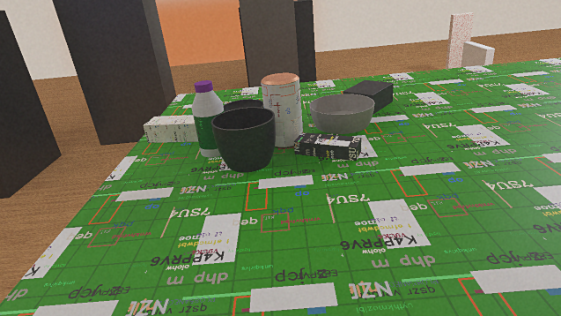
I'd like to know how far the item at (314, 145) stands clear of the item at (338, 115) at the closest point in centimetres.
5 cm.
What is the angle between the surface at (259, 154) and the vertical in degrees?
12 degrees.
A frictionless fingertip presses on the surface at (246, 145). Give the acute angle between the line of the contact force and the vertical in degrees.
86 degrees.
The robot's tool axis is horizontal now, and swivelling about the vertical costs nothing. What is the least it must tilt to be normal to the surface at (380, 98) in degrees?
0 degrees.
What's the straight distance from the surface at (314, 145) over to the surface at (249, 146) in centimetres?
12 cm.
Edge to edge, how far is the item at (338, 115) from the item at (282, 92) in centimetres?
4 cm.
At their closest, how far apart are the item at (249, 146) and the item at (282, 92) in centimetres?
1 cm.
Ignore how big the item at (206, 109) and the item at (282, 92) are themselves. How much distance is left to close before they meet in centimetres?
7 cm.
